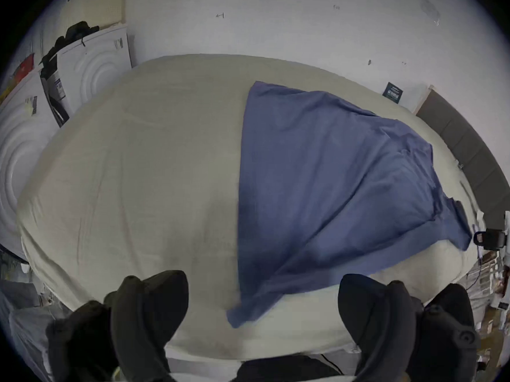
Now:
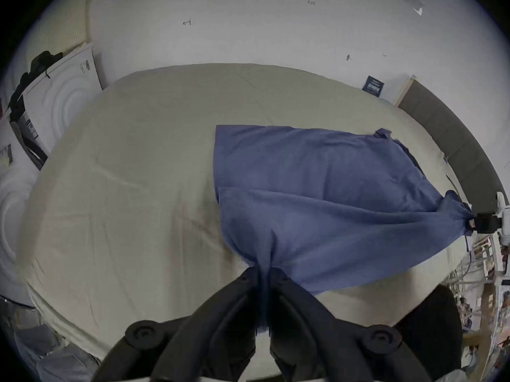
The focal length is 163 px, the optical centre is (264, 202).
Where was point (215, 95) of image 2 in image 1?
[245, 75]
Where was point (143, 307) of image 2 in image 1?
[138, 239]
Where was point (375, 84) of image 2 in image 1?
[395, 91]
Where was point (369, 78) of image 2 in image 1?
[389, 84]
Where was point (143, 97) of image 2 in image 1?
[174, 71]
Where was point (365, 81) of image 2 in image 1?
[385, 87]
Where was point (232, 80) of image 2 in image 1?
[260, 67]
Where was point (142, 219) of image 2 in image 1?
[162, 154]
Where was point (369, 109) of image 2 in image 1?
[387, 109]
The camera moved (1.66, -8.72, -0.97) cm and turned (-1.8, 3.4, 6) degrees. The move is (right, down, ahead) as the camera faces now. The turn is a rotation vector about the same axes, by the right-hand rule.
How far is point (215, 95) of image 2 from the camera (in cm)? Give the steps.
Match in image 1: (245, 75)
Lens distortion: too large to triangulate
Estimated depth ~ 40.3 cm
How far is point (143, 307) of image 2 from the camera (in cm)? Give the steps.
Match in image 1: (138, 239)
Lens distortion: too large to triangulate
Estimated depth ~ 14.5 cm
